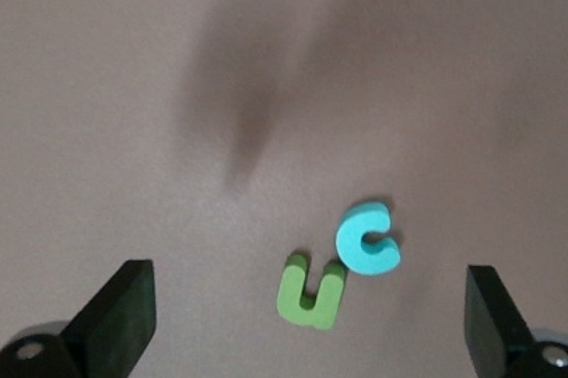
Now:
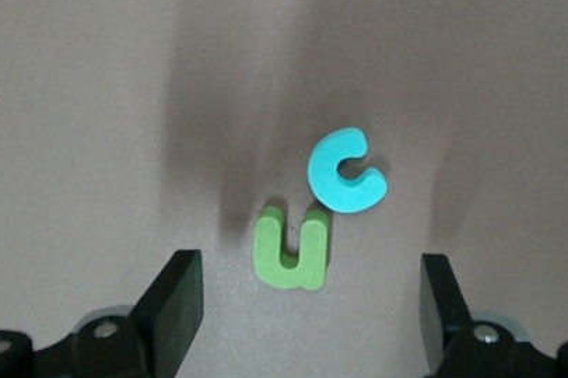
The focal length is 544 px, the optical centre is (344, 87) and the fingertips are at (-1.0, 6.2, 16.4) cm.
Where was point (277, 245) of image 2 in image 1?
[299, 289]
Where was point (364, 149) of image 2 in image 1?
[387, 224]
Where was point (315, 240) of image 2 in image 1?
[332, 291]
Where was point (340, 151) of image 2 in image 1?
[366, 224]
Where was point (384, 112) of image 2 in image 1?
[408, 193]
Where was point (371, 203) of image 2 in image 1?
[385, 270]
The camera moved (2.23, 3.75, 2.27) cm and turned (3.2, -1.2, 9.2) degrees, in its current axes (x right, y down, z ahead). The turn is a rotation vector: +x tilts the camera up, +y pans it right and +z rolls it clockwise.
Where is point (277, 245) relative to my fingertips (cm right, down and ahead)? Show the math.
In image 1: (299, 289)
Lens distortion: small
Corrected for the turn = (299, 289) rotated by (-3.2, 1.2, -9.2) degrees = (346, 328)
Shift in y = 328 − 245 = 83 px
Pixels from centre = 328 − 87 = 241 px
Depth = (focal length × move down − pixels from centre × move ahead) / shift = (544 × 3.75 − 241 × 2.27) / 83 = (2040 − 547.07) / 83 = 1492.93 / 83 = 18.0 cm
Right of the camera = (x − centre x) × depth / focal length = (277 − 344) × 18.0 / 544 = -2.2 cm
Down from the camera = (y − centre y) × depth / focal length = (245 − 87) × 18.0 / 544 = 5.2 cm
Offset = (right, down, depth) − fingertips = (-2.2, 5.2, 18.0) − (-1.0, 6.2, 16.4) = (-1.2, -1.0, 1.6) cm
Would the fingertips close on that exact spot? no
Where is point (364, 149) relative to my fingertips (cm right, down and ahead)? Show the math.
In image 1: (387, 224)
Lens distortion: small
Corrected for the turn = (387, 224) rotated by (-3.2, 1.2, -9.2) degrees = (423, 247)
Shift in y = 247 − 149 = 98 px
Pixels from centre = 247 − 87 = 160 px
Depth = (focal length × move down − pixels from centre × move ahead) / shift = (544 × 3.75 − 160 × 2.27) / 98 = (2040 − 363.2) / 98 = 1676.8 / 98 = 17.1 cm
Right of the camera = (x − centre x) × depth / focal length = (364 − 344) × 17.1 / 544 = 0.6 cm
Down from the camera = (y − centre y) × depth / focal length = (149 − 87) × 17.1 / 544 = 1.9 cm
Offset = (right, down, depth) − fingertips = (0.6, 1.9, 17.1) − (-1.0, 6.2, 16.4) = (1.6, -4.3, 0.7) cm
Would the fingertips close on that exact spot? no
